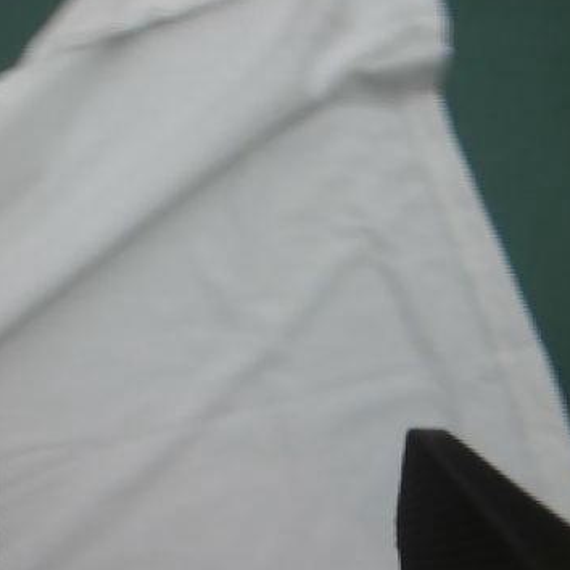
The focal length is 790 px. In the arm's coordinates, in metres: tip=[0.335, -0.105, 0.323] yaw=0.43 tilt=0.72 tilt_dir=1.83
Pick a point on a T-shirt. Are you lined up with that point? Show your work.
T-shirt: pixel (216, 284)
Going straight down, the gripper lands at: (123, 536)
Gap right in the image ≈ 0.047 m
Gap up in the image ≈ 0.118 m
Image right, in the arm's axes = (cos(yaw), sin(yaw)) = (cos(0.43), sin(0.43)) = (0.909, 0.417)
Image up, in the arm's axes = (-sin(yaw), cos(yaw)) = (-0.417, 0.909)
Move = gap right × image right + gap up × image up = 0.047 × (0.909, 0.417) + 0.118 × (-0.417, 0.909) = (-0.006, 0.127) m
New position = tip + move = (0.335, -0.105) + (-0.006, 0.127) = (0.329, 0.022) m
Distance to move = √((-0.006)² + 0.127²) = 0.127 m
Lined up (within 0.02 m)? 0.127 ≥ 0.02, so no
